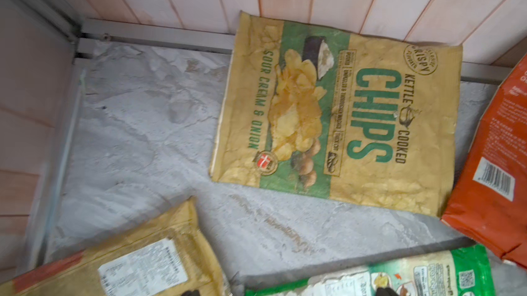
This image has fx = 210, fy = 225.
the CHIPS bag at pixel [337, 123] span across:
20 cm
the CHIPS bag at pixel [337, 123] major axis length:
29 cm
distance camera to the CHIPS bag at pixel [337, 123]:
27 cm
